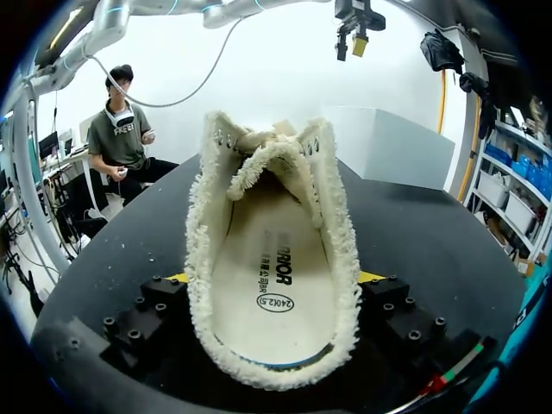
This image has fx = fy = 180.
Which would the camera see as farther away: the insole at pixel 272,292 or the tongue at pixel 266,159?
The tongue
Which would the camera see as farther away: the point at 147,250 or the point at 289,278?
The point at 147,250
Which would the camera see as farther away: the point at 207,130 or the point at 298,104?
The point at 298,104
